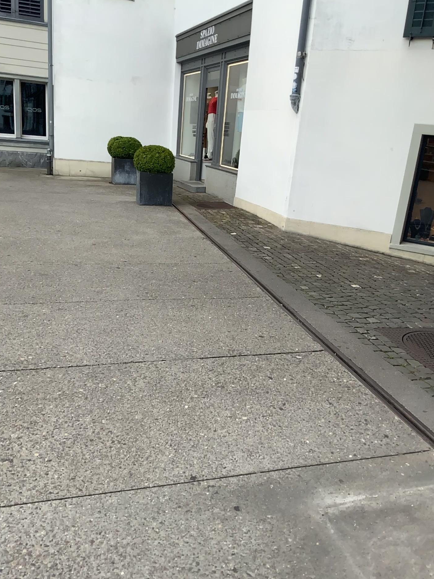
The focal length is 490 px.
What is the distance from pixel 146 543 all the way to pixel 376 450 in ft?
3.82

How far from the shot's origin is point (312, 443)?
2.34 metres

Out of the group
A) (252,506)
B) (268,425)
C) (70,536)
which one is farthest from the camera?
(268,425)

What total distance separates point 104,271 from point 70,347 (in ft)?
5.39

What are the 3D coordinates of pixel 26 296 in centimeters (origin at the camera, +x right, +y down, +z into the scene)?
(-153, 6, 394)

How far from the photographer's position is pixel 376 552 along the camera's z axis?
5.75 ft

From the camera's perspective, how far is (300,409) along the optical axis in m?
2.62

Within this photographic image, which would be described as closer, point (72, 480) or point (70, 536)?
point (70, 536)

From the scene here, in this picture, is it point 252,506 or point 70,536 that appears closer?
point 70,536

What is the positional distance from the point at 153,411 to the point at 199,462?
1.51 ft

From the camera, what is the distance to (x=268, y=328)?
144 inches

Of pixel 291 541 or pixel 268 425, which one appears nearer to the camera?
pixel 291 541

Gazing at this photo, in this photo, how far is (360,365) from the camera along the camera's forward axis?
3165 millimetres

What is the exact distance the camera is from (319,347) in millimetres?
3424

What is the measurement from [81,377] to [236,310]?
1.53 metres

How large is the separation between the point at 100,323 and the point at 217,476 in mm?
1771

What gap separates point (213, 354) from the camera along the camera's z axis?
3209 millimetres

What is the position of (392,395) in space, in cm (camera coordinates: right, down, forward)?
(101, 61, 281)

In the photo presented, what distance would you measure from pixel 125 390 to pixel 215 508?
0.98 m

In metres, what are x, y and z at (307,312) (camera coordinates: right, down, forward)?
(0.74, 0.19, 4.00)

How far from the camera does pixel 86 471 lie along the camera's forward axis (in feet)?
6.77

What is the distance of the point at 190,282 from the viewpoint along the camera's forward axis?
15.0 ft

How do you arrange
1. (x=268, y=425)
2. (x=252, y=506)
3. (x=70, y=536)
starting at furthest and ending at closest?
(x=268, y=425)
(x=252, y=506)
(x=70, y=536)
